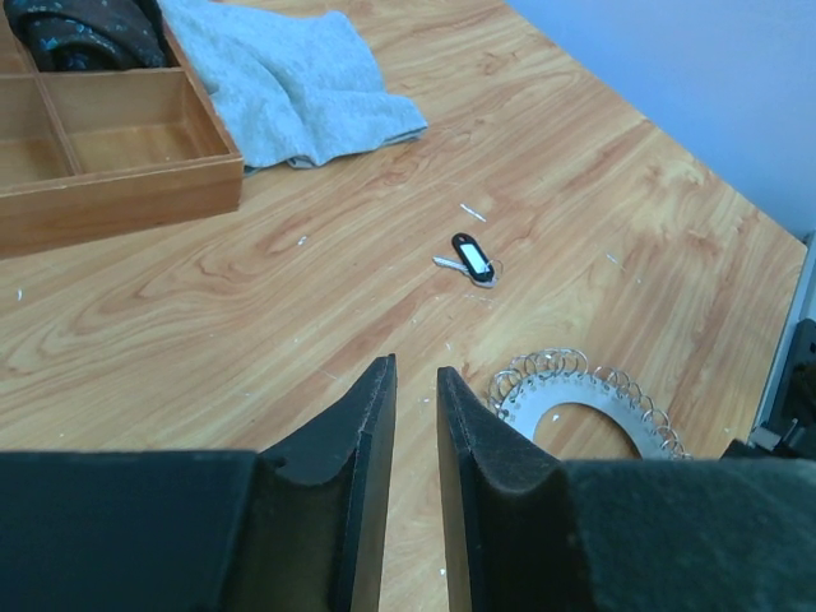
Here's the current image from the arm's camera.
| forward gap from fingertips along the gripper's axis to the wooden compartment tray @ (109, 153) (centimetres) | 20.8 |
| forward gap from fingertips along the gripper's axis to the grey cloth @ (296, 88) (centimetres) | 30.5 |
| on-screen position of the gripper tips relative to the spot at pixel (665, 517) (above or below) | above |
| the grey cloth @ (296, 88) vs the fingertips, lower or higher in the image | higher |
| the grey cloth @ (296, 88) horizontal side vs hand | left |
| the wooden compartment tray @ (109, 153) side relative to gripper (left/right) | left |
